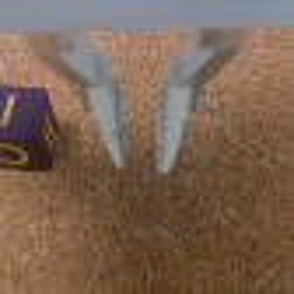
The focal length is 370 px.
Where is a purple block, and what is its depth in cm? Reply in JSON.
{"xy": [29, 127], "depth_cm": 19.3}
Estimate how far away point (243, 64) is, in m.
0.27
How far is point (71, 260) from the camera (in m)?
0.20
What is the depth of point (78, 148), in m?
0.23
